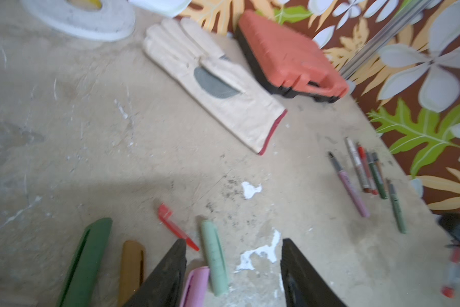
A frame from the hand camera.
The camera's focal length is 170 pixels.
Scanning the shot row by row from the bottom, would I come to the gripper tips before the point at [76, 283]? no
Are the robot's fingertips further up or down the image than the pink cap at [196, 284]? up
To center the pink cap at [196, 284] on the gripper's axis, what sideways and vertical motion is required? 0.030m to the left and 0.065m down
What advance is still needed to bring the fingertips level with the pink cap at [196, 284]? approximately 0.017m
